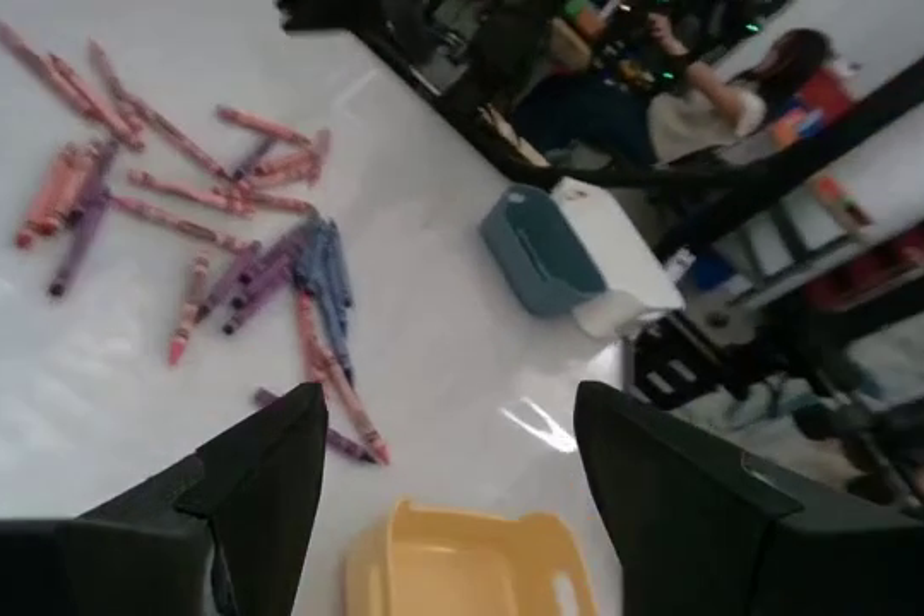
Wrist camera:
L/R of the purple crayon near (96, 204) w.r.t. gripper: Left
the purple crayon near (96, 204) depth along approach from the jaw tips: 0.233 meters
